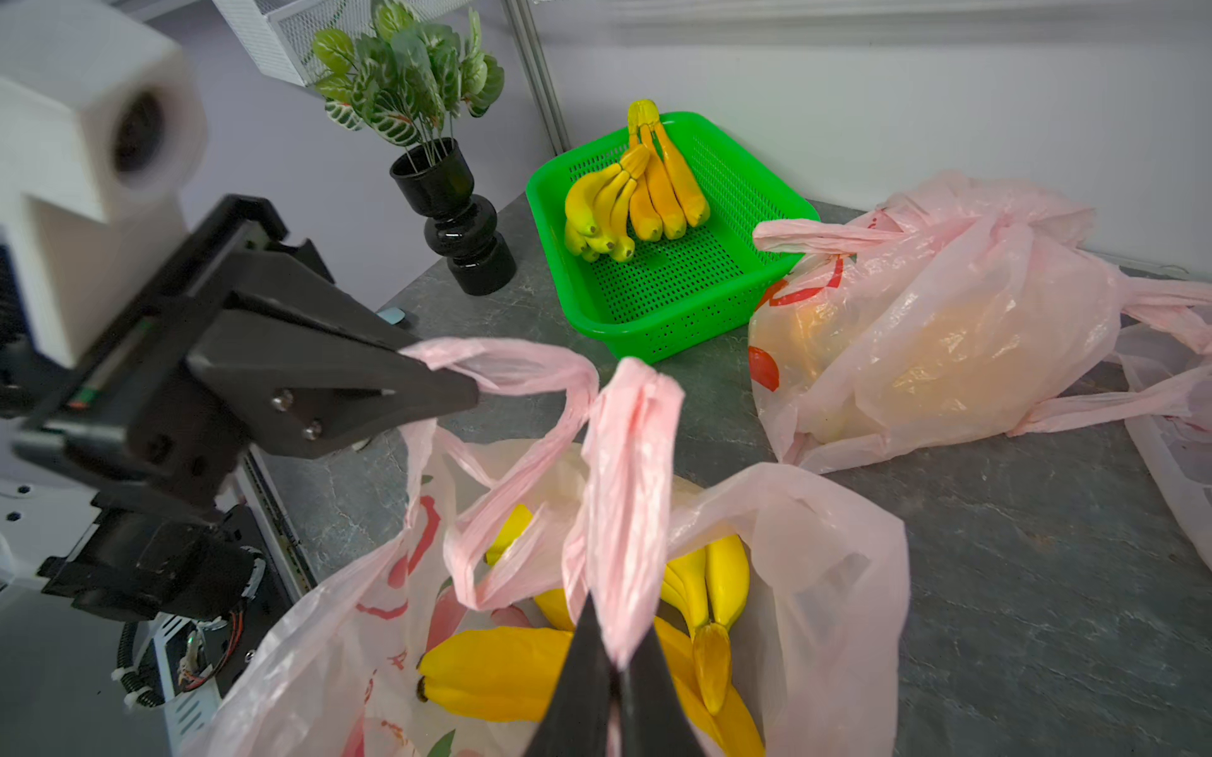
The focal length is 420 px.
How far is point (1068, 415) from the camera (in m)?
0.31
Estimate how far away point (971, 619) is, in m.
0.28
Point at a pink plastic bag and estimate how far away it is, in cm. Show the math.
Location: (949, 311)
Opposite edges: (956, 173), (997, 433)
Size in the image = sqrt((997 - 956)**2 + (433 - 173)**2) = 263 px
True size ~ 18.0 cm
Depth = focal length * true size / size in the image = 420 * 18.0 / 263 = 28.7 cm
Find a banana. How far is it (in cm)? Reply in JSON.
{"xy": [578, 203], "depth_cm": 52.9}
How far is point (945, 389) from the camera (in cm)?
27.9
